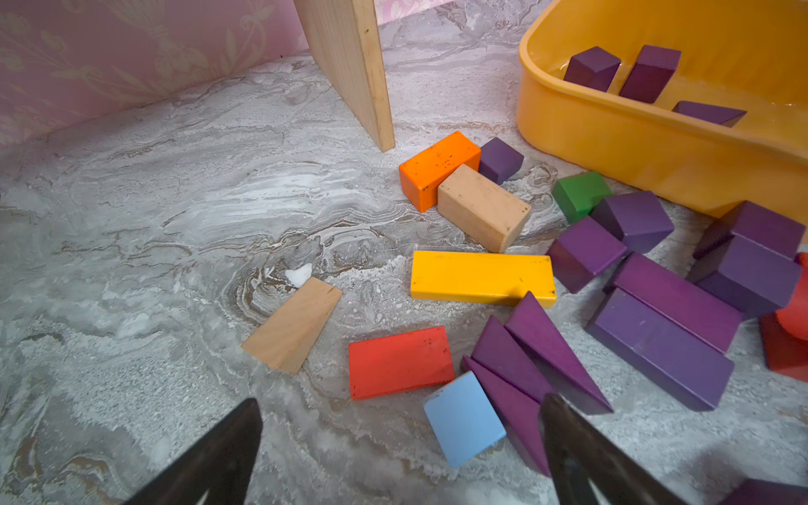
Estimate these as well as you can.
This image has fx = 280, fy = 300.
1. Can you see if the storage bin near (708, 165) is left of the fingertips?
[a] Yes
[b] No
[b] No
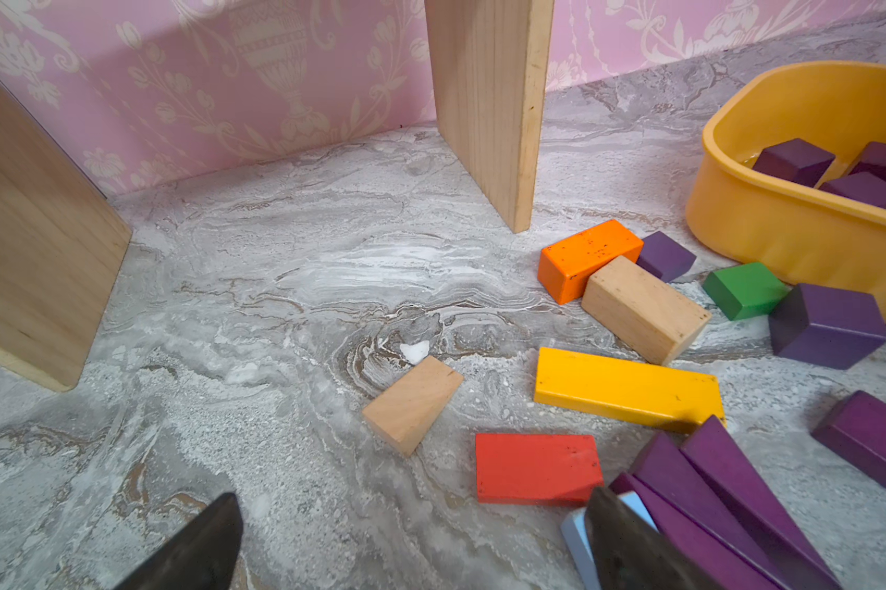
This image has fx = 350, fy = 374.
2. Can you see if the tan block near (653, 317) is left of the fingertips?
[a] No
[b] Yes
[a] No
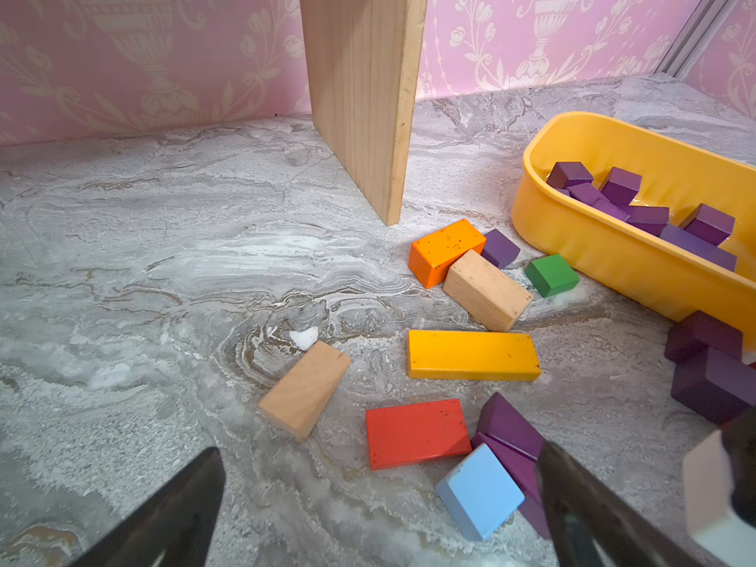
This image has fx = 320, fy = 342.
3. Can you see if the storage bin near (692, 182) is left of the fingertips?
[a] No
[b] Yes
[a] No
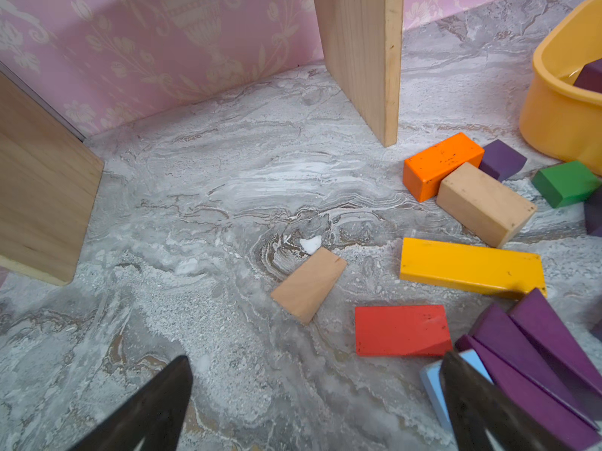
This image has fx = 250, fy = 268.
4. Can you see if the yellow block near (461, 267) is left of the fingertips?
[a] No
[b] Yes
[a] No
